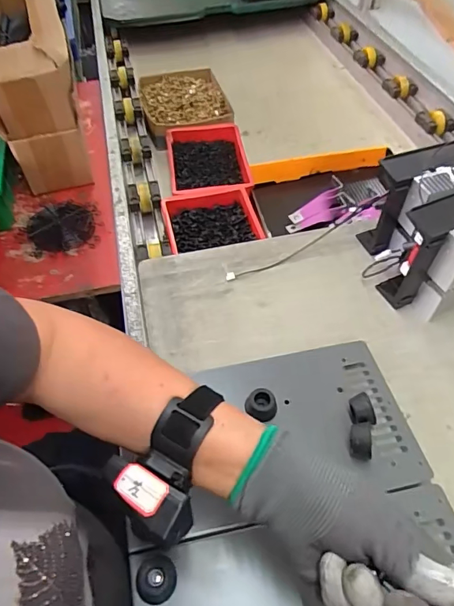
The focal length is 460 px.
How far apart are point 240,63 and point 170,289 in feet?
2.85

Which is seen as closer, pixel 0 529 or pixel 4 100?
pixel 0 529

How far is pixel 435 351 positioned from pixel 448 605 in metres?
0.29

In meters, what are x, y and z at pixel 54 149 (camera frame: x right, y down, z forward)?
(-0.250, -0.223, 0.648)

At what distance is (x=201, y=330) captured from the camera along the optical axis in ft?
1.74

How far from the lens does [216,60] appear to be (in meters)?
1.18

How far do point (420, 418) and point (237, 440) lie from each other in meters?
0.23

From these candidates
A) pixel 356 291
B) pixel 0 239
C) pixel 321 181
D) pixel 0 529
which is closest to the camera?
pixel 0 529

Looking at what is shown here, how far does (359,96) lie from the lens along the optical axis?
97.0cm

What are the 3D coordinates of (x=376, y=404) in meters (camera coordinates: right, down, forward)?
(0.144, 0.098, 0.457)

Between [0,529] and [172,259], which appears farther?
[172,259]

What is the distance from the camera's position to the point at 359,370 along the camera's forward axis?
0.48 m

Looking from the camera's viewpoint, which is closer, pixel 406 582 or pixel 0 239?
pixel 406 582

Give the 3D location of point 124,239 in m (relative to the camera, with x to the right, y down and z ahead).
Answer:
(-0.139, -0.087, 0.616)

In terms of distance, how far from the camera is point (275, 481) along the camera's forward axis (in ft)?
0.99

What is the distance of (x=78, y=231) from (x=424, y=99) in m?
0.72

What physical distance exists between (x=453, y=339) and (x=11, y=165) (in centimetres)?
65.4

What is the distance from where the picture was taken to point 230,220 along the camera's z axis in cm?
68.6

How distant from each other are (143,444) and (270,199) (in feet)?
1.75

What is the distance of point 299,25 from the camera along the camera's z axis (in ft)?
3.89

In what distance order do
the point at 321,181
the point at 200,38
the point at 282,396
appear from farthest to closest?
the point at 200,38 → the point at 321,181 → the point at 282,396

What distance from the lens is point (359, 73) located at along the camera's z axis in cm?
100.8

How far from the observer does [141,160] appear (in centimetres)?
81.9
